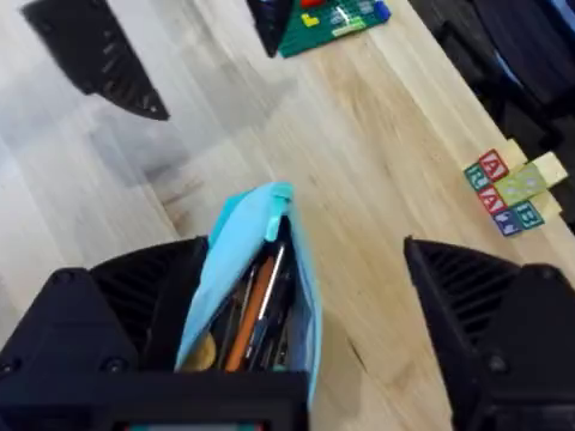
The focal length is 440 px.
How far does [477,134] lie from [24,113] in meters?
0.489

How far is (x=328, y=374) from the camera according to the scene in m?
0.396

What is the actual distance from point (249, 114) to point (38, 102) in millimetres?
196

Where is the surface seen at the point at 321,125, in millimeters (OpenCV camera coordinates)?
(38, -100, 479)

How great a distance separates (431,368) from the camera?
422 millimetres

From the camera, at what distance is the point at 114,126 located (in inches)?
16.57

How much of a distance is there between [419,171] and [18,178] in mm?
396

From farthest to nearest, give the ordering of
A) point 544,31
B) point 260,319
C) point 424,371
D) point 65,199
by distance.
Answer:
point 544,31 > point 424,371 > point 65,199 > point 260,319

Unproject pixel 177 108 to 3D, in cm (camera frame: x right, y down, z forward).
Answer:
(-11.0, -10.8, 44.3)

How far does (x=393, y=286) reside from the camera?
439 millimetres

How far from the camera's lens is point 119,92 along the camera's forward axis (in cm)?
28.0

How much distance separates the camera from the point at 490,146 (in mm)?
530

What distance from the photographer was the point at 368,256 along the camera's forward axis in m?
0.443

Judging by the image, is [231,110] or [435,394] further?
[231,110]

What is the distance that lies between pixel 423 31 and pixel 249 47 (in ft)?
0.786

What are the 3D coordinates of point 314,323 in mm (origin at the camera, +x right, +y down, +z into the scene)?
(19, 76, 307)

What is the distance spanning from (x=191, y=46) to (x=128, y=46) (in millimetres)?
209

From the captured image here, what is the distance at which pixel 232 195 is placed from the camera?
0.428 m

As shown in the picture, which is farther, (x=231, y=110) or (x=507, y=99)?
(x=507, y=99)

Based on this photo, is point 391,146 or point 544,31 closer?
point 391,146

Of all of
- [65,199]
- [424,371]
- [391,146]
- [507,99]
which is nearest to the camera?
[65,199]

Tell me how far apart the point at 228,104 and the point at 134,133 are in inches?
3.87

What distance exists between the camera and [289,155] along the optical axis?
0.457m
